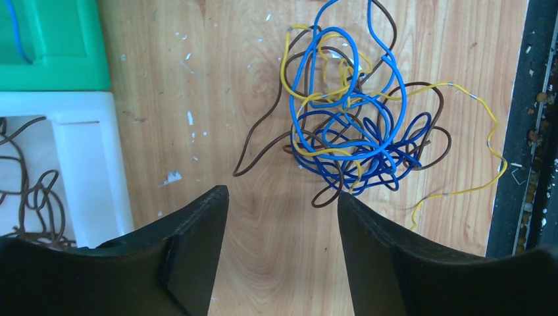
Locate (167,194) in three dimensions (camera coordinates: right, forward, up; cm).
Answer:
(-8.0, 19.4, -2.3)

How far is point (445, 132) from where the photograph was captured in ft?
0.618

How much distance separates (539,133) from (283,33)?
0.200 meters

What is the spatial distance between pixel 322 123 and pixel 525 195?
0.564 ft

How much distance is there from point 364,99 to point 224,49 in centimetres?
9.3

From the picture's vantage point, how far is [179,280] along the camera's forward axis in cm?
8.2

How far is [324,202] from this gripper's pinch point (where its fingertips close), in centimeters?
5.7

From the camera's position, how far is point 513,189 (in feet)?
0.712

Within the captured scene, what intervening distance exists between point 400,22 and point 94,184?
20.1cm

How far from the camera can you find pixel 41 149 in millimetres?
181

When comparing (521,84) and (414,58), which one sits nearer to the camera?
(414,58)

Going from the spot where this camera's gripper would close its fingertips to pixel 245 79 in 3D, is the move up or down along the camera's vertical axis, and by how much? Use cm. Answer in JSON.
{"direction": "up", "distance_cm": 7.0}

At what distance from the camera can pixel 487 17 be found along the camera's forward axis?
0.175m

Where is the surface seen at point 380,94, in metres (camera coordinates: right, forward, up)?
(0.062, 0.181, 0.042)

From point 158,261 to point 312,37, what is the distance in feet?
0.505

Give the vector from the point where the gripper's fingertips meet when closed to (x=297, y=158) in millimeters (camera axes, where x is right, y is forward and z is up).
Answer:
(10, 39, 20)

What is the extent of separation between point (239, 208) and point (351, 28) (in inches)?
5.42

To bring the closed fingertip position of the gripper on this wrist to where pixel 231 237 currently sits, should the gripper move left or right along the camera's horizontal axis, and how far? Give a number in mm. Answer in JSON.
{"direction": "left", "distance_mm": 36}

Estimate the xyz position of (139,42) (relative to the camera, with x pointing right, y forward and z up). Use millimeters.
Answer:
(-89, 173, 73)

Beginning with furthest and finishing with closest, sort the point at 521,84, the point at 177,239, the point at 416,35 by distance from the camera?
the point at 521,84
the point at 416,35
the point at 177,239

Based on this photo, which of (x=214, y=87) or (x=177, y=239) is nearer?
(x=177, y=239)

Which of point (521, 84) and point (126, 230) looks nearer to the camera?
point (126, 230)

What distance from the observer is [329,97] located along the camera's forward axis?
182 millimetres

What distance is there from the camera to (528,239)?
21.6 centimetres

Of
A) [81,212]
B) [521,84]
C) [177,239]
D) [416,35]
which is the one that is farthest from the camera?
[521,84]

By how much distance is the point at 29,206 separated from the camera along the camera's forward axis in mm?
188

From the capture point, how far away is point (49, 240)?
7.50 inches
